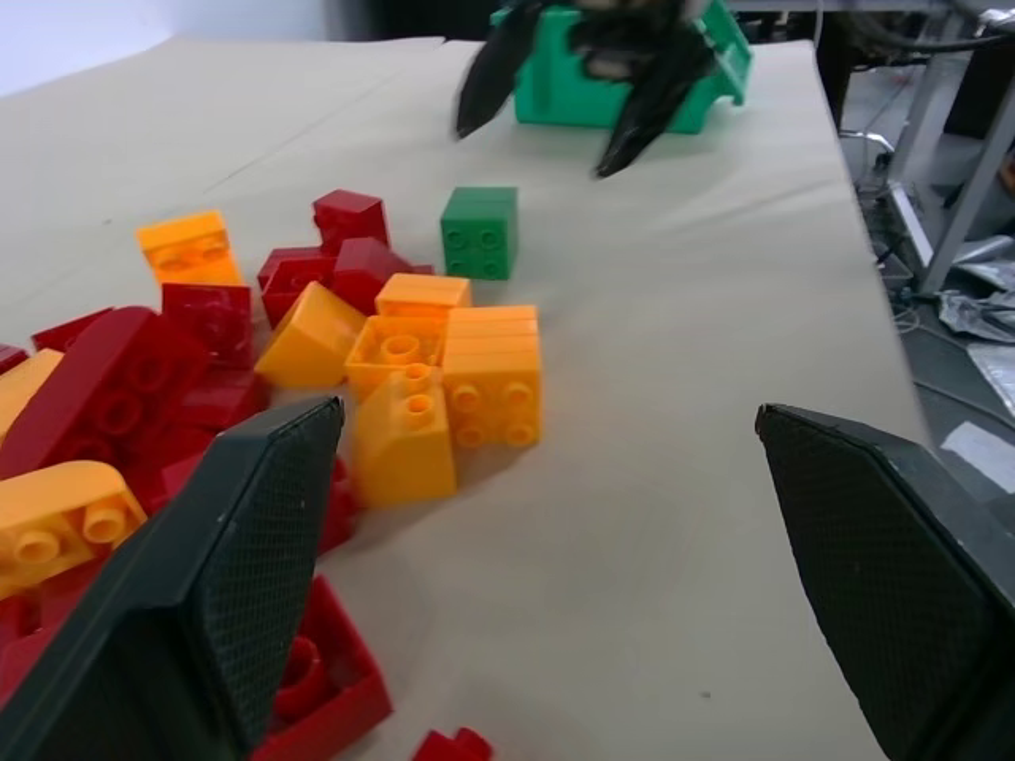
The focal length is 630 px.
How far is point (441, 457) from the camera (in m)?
0.180
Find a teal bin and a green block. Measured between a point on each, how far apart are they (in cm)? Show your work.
Teal bin: at (555, 94), depth ≈ 43.4 cm
Green block: at (481, 214), depth ≈ 27.4 cm
Offset in the image plane ≈ 13.6 cm
Depth offset = 43.4 − 27.4 = 16.0 cm
Straight-line distance = √(offset in the image plane² + depth offset²) = √(13.6² + 16.0²) = 21.0 cm
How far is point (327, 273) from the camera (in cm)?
25.8
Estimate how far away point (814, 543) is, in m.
0.086
